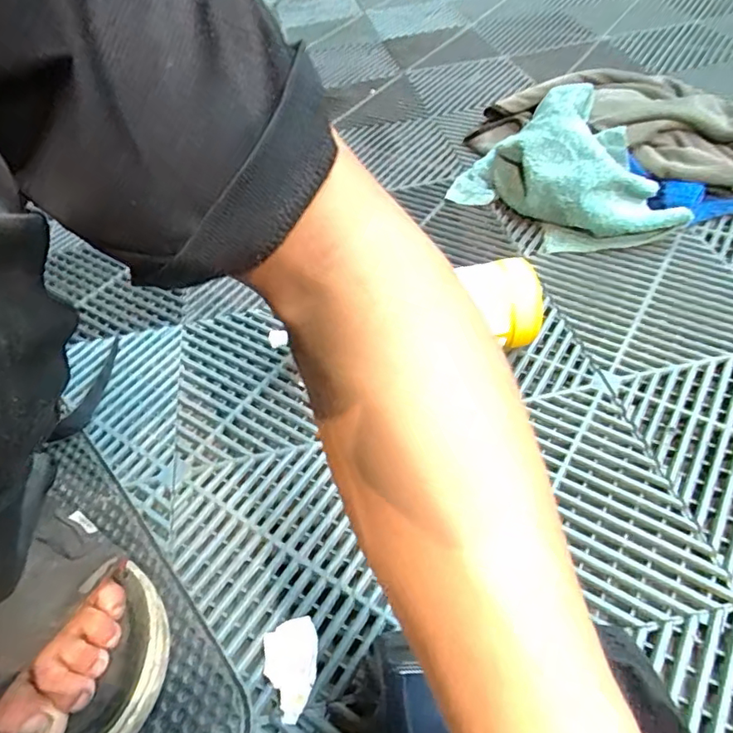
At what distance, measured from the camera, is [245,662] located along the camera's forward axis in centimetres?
36.7

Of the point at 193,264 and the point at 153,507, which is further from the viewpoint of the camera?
the point at 153,507

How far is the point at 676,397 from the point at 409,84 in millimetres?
796

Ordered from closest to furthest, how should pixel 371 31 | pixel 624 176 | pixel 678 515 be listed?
pixel 678 515 → pixel 624 176 → pixel 371 31

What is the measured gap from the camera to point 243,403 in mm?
512

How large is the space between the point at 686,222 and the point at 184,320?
1.870ft

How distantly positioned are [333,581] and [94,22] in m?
0.36

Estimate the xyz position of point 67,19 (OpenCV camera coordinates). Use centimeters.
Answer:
(-6.8, -7.8, 12.1)

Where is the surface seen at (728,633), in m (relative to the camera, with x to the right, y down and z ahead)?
(0.242, 0.178, 0.357)

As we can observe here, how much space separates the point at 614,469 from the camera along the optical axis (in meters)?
0.44

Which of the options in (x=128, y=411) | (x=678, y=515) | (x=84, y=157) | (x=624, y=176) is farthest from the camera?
(x=624, y=176)

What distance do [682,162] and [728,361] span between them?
0.891 feet

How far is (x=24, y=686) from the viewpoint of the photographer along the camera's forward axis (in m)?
0.33

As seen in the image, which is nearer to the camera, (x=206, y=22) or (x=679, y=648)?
(x=206, y=22)

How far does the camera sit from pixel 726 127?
656 mm

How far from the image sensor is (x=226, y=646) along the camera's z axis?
1.227 feet

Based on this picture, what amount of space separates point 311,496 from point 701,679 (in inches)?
11.62

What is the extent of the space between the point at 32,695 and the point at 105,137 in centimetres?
34.4

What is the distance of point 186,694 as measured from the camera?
0.35m

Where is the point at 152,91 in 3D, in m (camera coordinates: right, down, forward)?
(-0.057, -0.074, 0.143)

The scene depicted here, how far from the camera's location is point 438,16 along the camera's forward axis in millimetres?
1300

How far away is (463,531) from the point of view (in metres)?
0.16

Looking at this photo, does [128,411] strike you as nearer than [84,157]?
No
